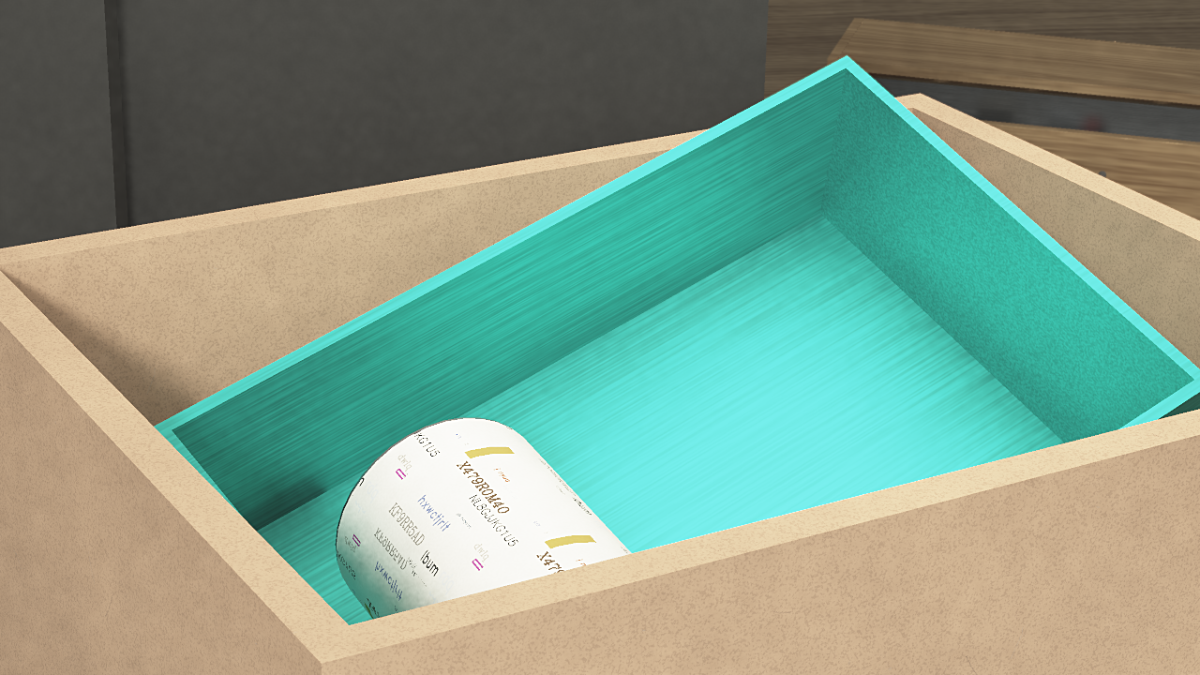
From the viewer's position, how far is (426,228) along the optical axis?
37.06 inches

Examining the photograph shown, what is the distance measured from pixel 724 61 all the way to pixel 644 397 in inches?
7.86

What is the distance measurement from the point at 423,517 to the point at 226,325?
15.2 cm

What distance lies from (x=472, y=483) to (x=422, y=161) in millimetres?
314

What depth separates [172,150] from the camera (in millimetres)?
1088

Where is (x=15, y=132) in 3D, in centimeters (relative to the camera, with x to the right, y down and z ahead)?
(-23.6, -8.3, 105.8)

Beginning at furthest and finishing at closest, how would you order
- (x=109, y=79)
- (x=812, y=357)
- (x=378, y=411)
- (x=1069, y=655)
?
(x=109, y=79) > (x=812, y=357) > (x=378, y=411) > (x=1069, y=655)

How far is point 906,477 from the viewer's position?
2.990ft

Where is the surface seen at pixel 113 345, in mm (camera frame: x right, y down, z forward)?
(-166, 3, 894)

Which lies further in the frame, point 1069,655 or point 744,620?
point 1069,655

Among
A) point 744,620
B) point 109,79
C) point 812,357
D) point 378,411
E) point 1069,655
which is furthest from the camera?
point 109,79

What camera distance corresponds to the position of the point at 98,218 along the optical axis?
3.517 ft

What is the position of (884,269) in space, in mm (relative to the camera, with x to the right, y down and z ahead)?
(105, -25, 969)

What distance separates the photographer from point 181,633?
71.8 cm

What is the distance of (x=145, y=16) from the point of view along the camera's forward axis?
1.066m

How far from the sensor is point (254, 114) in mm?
1082

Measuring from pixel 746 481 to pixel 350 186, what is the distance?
26.8 cm

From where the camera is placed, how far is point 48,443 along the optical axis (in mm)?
797

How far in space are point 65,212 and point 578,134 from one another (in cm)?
21.2

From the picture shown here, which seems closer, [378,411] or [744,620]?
[744,620]

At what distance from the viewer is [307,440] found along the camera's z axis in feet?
2.836

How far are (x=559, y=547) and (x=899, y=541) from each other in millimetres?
111

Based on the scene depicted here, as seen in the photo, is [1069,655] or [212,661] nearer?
[212,661]
